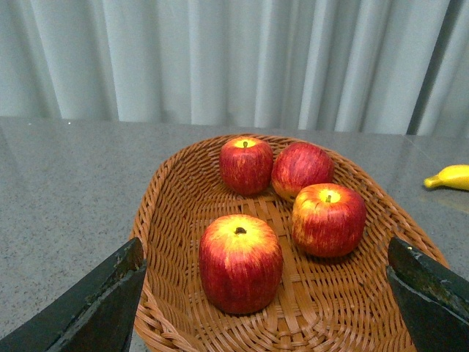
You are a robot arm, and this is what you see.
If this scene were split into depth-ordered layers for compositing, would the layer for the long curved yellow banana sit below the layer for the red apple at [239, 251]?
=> yes
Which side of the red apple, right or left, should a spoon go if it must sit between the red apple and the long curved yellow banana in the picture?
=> right
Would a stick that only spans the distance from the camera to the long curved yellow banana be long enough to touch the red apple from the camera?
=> yes
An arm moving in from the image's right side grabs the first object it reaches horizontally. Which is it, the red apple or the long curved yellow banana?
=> the long curved yellow banana
